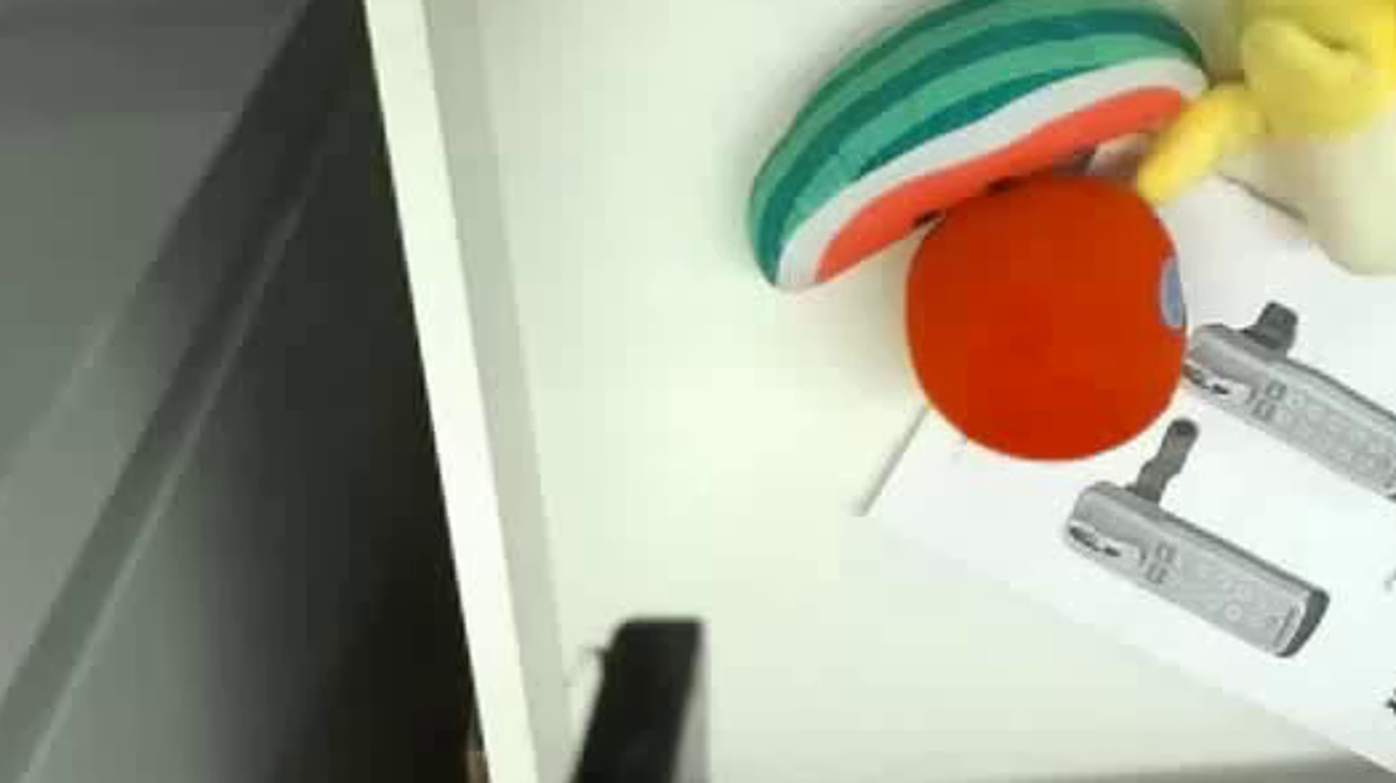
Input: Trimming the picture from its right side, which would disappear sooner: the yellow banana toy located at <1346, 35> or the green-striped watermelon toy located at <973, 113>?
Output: the yellow banana toy
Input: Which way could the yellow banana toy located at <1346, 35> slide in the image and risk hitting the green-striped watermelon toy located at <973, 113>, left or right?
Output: left
